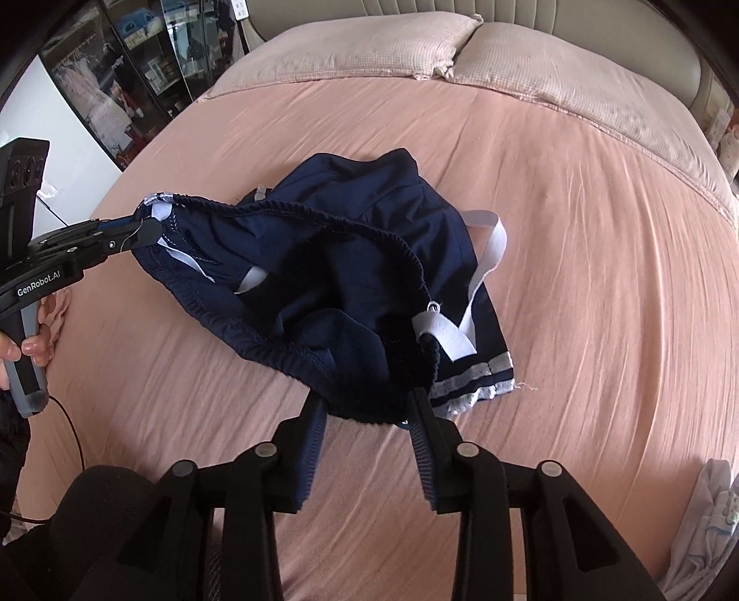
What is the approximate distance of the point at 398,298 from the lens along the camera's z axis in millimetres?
193

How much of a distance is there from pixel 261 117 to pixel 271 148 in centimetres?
15.0

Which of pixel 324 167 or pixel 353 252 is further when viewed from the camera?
pixel 324 167

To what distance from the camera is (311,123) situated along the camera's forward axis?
34.1 centimetres

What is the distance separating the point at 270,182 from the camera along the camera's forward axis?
296 mm

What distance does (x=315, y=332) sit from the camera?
16.7cm

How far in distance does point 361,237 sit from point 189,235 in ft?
0.425

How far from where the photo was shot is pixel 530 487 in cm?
6.3

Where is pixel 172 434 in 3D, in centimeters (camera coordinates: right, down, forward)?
(-18.1, 10.3, 20.2)

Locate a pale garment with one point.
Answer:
(711, 513)

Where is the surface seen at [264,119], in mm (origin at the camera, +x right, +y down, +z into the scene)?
(-183, -357, 385)

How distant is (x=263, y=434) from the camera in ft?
0.638

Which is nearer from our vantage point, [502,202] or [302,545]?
[302,545]

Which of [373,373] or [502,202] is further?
[502,202]

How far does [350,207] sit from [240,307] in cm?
12.0

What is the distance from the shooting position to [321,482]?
177 mm

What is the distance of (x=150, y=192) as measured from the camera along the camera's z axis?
0.374m

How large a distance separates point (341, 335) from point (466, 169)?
0.227m
